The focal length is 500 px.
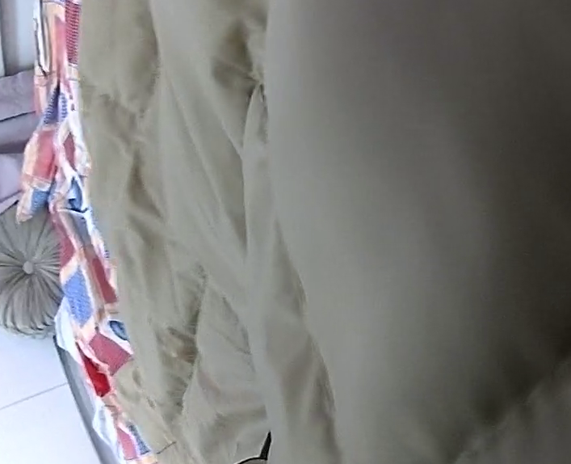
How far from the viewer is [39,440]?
108.2 cm

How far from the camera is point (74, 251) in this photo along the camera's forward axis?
0.923 meters

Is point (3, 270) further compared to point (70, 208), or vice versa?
point (3, 270)

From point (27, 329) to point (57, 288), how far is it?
140 millimetres

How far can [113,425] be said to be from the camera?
36.30 inches

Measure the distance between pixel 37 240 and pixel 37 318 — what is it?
0.198m

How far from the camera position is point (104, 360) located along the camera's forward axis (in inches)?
35.54

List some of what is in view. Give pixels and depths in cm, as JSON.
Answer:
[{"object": "round cushion", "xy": [18, 280], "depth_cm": 118.9}]

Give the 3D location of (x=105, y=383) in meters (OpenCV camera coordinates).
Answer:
(-0.382, 0.298, 0.942)

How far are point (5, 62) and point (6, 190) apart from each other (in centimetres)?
34.6

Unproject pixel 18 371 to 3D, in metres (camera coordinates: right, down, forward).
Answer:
(-0.729, 0.347, 1.149)

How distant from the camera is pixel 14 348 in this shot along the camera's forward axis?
46.16 inches

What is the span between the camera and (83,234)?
936mm

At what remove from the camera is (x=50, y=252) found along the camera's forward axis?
1200 millimetres

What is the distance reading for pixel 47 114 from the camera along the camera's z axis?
916 millimetres

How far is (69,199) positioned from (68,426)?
585 mm
